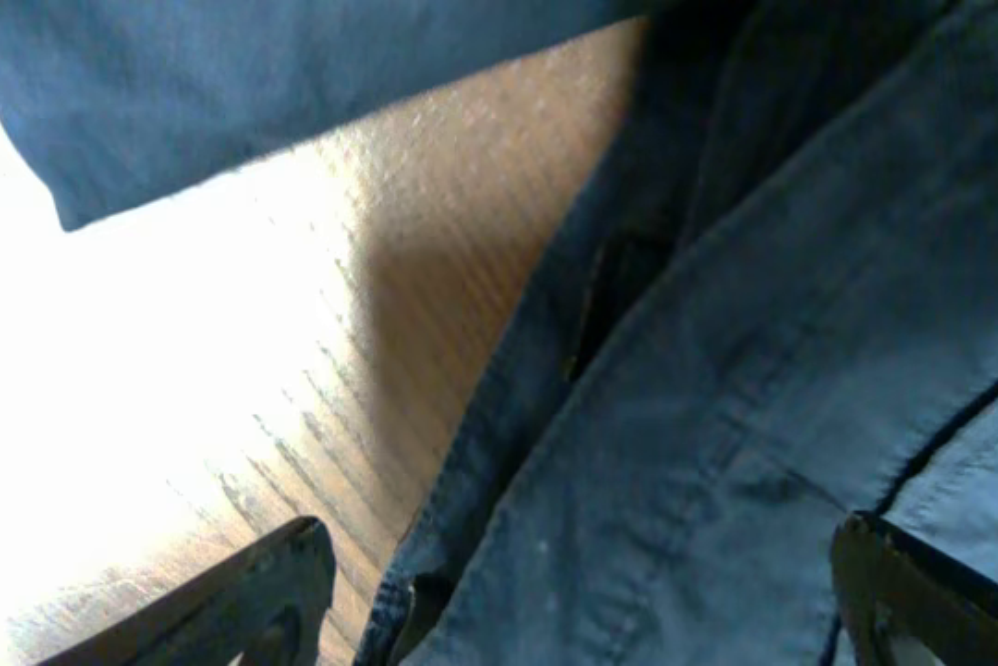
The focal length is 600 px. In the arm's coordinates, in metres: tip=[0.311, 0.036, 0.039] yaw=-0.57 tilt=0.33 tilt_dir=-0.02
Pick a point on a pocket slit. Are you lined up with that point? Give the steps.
Pocket slit: at (969, 419)
Where the gripper would land: (522, 421)
Gap right in the image ≈ 0.132 m
Gap up in the image ≈ -0.013 m
Image right, in the arm's axes = (cos(yaw), sin(yaw)) = (cos(-0.57), sin(-0.57)) = (0.842, -0.540)
Image up, in the arm's axes = (-sin(yaw), cos(yaw)) = (0.540, 0.842)
Move = gap right × image right + gap up × image up = 0.132 × (0.842, -0.540) + (-0.013) × (0.540, 0.842) = (0.104, -0.082) m
Goal = tip + move = (0.311, 0.036) + (0.104, -0.082) = (0.415, -0.046) m
Distance to move = √(0.104² + (-0.082)²) = 0.132 m
Lined up (within 0.02 m)? 0.132 ≥ 0.02, so no
